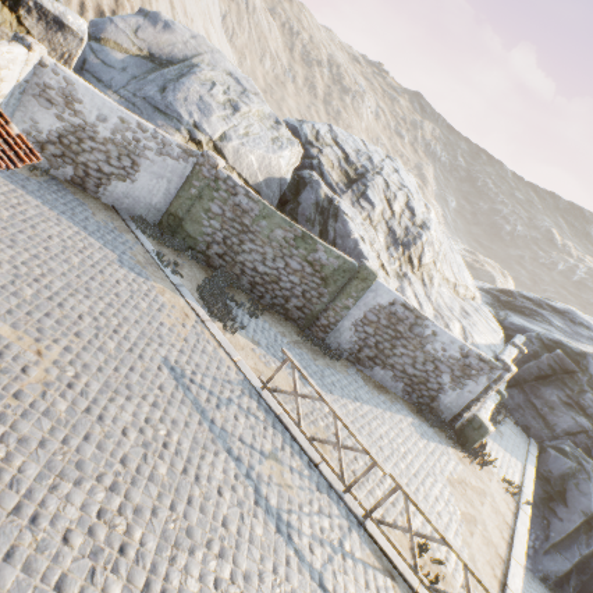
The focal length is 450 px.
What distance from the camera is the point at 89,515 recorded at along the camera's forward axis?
6322 mm

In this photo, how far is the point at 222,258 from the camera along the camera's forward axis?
14912mm

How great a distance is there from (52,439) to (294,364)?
5595mm

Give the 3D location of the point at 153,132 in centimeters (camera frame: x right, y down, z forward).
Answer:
(-442, -509, 1297)

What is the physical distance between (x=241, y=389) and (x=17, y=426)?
5.28m

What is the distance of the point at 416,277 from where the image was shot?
2243cm

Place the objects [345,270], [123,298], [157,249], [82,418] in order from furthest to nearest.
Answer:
[345,270] → [157,249] → [123,298] → [82,418]

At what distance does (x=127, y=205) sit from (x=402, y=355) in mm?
10748

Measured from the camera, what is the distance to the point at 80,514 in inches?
246

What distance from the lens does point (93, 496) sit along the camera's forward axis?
6564mm

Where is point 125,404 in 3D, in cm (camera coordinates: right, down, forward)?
(-318, 196, 822)

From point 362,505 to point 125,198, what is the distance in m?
11.0

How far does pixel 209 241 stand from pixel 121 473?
8883 millimetres

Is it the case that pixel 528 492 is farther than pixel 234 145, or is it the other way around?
pixel 528 492

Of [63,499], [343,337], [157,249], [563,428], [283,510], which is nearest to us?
[63,499]

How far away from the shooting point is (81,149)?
503 inches

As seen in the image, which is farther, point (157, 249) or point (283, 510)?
point (157, 249)

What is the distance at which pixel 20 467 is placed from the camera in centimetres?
613

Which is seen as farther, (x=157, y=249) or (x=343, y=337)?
(x=343, y=337)

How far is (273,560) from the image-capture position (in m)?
7.91

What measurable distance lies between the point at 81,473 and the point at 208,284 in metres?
7.90

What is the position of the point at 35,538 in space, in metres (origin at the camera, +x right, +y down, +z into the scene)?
(-3.31, 3.02, 5.66)

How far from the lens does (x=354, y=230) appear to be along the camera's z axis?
17.5 meters
